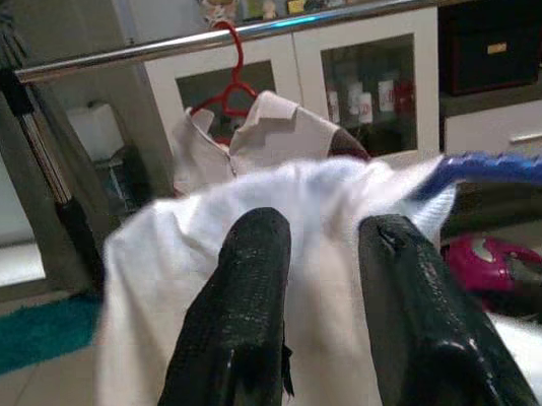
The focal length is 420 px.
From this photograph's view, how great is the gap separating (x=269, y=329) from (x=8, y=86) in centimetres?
56.6

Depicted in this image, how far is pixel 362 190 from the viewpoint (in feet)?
0.430

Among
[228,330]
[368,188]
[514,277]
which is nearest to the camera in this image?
[228,330]

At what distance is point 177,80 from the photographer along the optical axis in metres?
0.981

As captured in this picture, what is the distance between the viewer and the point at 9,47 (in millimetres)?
1207

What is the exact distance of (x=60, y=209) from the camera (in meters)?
0.573

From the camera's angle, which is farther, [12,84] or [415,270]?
[12,84]

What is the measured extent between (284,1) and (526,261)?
1.005 metres

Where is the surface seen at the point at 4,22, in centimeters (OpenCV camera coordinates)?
(-74.1, -50.3, 118.1)

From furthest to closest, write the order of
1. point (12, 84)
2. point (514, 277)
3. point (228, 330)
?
point (514, 277) → point (12, 84) → point (228, 330)

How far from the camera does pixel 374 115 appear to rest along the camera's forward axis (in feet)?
3.553

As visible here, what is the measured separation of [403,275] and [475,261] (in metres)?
1.139

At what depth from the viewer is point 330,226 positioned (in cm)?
13.3

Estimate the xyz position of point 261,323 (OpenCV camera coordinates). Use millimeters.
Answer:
(-1, 18, 62)

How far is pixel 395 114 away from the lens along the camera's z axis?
1.090 m

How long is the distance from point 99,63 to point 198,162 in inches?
7.17

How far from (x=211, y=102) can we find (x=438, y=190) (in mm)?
490

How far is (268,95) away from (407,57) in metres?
0.679

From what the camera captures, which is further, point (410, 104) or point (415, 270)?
point (410, 104)

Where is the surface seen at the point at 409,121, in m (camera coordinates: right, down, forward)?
(0.370, -0.218, 1.081)

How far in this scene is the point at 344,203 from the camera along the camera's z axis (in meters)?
0.133

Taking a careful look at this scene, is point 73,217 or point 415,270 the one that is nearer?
point 415,270

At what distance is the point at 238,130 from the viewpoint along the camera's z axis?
0.518m
